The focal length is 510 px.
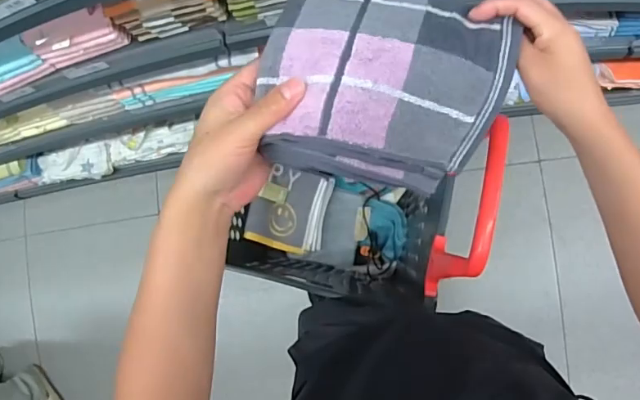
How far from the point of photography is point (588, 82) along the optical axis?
0.35 m

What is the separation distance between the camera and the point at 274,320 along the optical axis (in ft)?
5.30

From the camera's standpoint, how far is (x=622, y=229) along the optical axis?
36.3 cm

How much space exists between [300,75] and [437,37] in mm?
109

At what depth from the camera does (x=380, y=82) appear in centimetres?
35.5

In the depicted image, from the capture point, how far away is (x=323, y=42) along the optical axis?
36.4cm

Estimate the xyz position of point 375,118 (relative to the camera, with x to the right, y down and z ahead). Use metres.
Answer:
(0.040, -0.059, 0.358)

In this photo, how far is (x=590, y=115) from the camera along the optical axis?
0.35 m

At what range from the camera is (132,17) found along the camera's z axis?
0.82 m

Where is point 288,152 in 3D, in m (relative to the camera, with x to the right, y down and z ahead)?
(-0.024, -0.035, 0.375)

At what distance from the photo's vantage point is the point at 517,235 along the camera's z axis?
145.5 centimetres

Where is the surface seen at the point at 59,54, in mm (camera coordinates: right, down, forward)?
(-545, -294, 906)

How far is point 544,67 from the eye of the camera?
355mm
